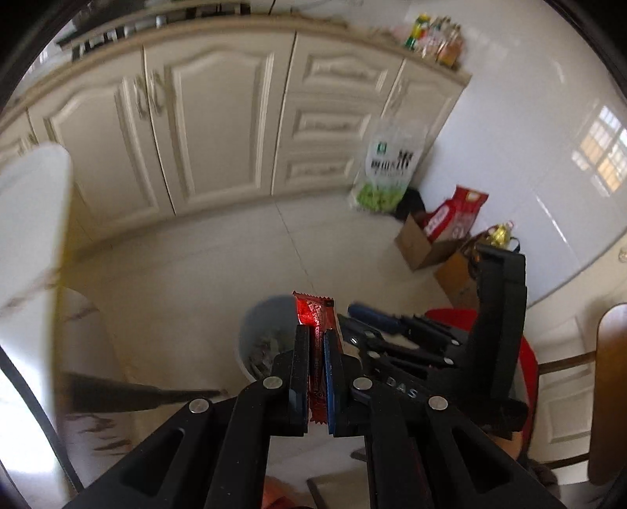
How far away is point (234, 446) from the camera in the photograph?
4.3 cm

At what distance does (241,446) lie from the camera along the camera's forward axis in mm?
43

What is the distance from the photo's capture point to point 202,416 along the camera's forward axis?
0.051 m

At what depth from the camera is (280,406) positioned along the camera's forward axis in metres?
0.064

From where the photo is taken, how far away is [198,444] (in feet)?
0.136
